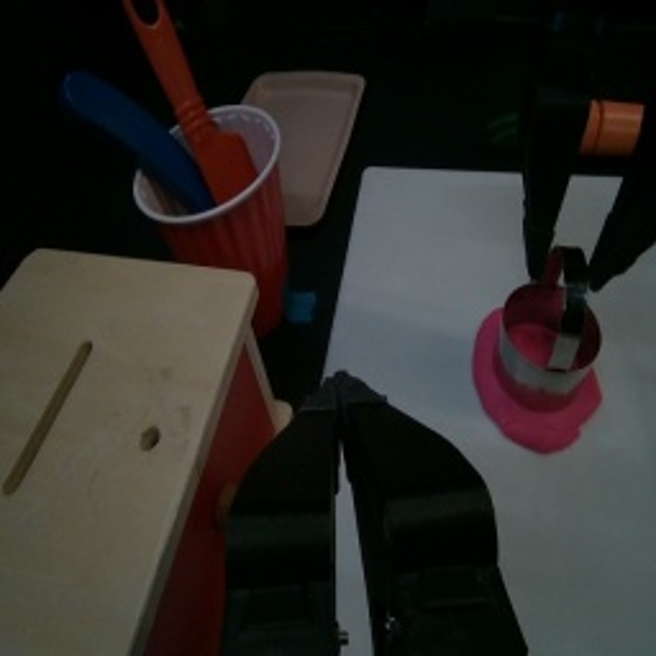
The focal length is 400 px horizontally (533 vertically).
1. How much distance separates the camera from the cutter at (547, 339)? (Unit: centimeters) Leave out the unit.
21.6
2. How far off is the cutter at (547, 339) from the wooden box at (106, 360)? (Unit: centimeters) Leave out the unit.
22.4
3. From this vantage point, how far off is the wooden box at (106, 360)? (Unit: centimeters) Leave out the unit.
18.5
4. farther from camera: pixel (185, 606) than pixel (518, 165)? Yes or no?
No
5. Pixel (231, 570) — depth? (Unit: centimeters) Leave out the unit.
7.0
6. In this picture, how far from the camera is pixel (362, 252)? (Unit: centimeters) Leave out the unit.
34.1
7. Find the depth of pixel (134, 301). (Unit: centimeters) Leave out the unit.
20.0
